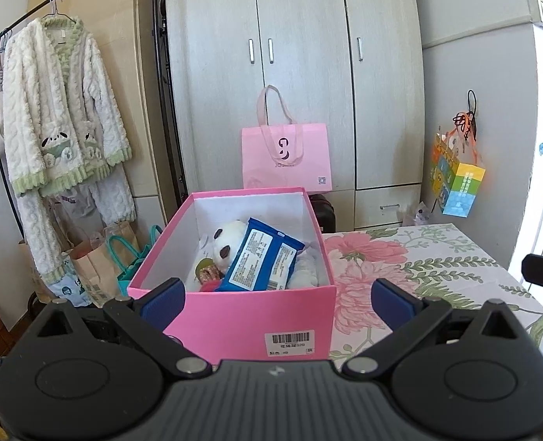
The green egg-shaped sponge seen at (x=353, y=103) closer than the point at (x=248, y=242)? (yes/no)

I don't see a green egg-shaped sponge.

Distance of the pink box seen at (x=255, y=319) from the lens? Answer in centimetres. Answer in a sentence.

It's about 25.8 cm away.

